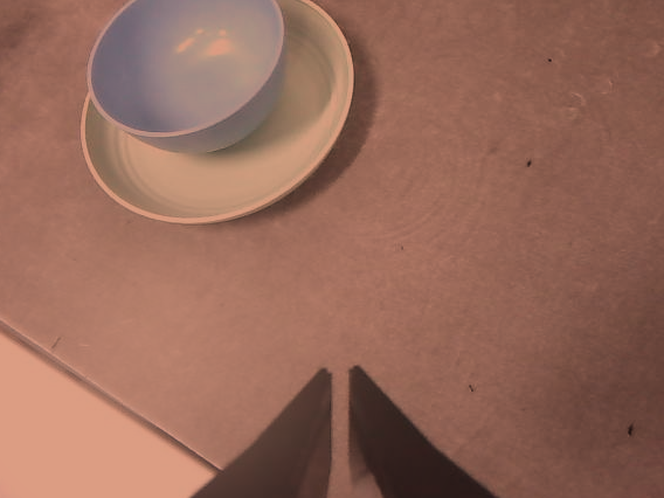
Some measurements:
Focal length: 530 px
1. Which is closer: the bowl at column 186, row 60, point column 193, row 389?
point column 193, row 389
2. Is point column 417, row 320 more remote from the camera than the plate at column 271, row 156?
no
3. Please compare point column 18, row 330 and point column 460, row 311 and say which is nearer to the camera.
point column 460, row 311
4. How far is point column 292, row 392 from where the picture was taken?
31.1 centimeters
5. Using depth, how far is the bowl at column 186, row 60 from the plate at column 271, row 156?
11.1 centimeters
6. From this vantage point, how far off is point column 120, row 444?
31.7 centimeters
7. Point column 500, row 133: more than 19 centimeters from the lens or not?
yes
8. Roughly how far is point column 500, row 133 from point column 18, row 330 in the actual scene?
35.1 centimeters
